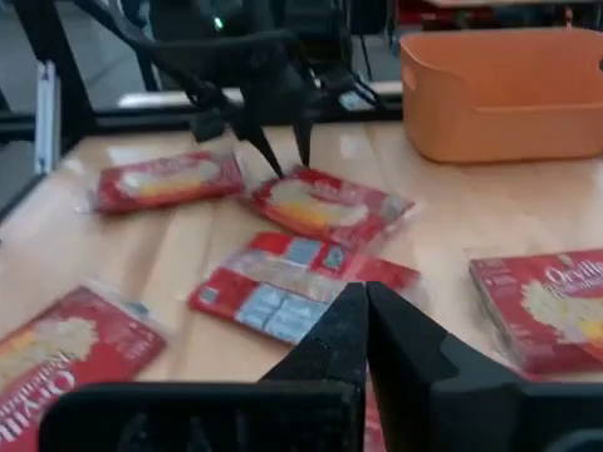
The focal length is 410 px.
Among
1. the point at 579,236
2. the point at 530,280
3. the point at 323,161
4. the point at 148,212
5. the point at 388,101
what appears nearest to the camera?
the point at 530,280

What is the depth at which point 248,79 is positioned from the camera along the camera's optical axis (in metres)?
0.389

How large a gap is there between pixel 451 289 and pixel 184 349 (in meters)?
0.210

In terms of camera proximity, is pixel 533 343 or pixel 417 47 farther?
pixel 417 47

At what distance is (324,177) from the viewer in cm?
44.6

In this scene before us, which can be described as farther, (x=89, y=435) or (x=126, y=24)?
(x=126, y=24)

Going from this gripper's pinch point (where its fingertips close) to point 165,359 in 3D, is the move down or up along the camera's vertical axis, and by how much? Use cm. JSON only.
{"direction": "down", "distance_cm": 7.4}

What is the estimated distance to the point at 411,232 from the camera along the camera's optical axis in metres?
0.385

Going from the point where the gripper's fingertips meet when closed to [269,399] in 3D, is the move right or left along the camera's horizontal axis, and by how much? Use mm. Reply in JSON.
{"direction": "left", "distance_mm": 19}

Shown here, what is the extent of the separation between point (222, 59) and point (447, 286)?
0.908ft

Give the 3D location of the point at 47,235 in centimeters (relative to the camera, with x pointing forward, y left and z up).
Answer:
(41.4, 25.1, -0.9)

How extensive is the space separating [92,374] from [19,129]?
0.500 metres

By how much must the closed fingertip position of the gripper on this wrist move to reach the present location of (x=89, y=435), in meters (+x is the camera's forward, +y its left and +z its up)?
(-0.071, 0.035, 0.000)

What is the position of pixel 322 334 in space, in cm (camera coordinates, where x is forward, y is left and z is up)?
(7.3, -0.4, -2.0)

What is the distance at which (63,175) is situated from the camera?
517 mm

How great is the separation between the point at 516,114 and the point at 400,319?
43.7 centimetres

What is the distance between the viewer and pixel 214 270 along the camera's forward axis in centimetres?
34.4

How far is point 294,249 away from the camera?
0.351 m

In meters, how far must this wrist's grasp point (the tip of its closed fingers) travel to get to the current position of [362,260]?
0.223

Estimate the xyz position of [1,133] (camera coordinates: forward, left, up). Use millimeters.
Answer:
(614, 437, 135)

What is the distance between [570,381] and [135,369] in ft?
0.930

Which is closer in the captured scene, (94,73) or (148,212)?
(148,212)

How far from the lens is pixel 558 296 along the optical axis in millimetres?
286

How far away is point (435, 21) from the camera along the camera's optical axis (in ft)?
9.506

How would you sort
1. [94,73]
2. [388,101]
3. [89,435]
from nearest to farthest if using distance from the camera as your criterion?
[89,435] → [388,101] → [94,73]

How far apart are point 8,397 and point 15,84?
3.438 m

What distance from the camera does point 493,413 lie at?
0.131 feet
